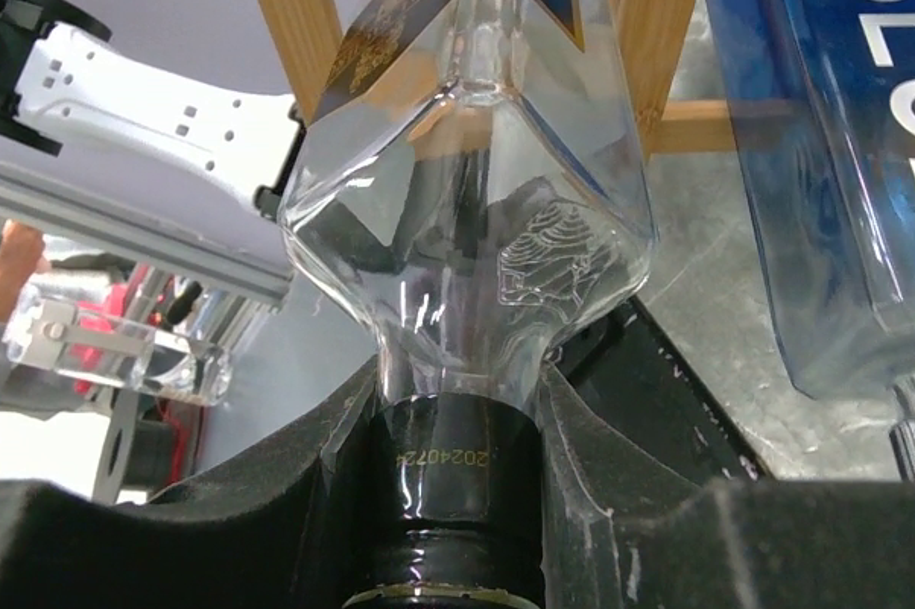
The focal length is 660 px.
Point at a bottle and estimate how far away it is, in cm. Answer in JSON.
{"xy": [468, 224], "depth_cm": 12.0}
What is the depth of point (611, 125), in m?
0.139
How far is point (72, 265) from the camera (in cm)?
137.2
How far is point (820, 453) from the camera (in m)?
0.239
